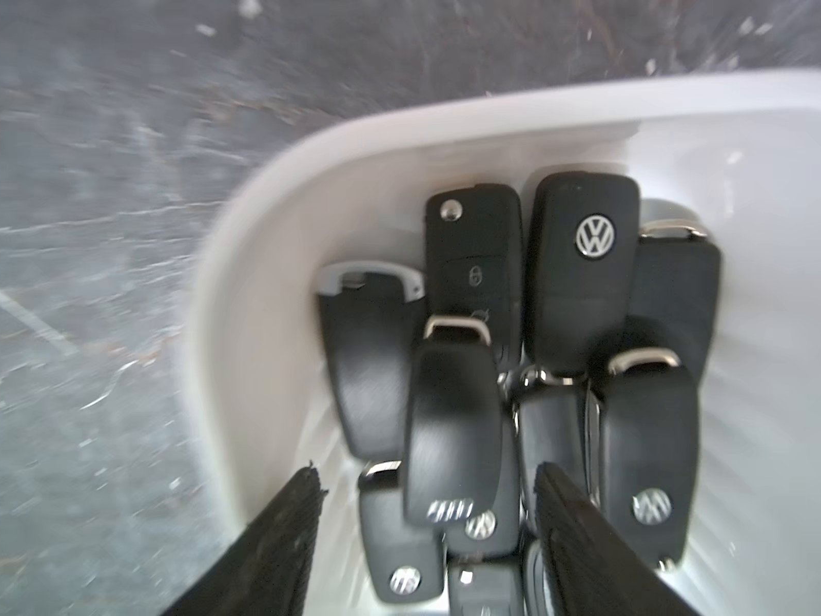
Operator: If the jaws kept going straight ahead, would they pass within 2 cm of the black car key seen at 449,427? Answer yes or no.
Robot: yes
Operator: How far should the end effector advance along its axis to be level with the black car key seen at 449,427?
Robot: Around 1.7 cm to go.
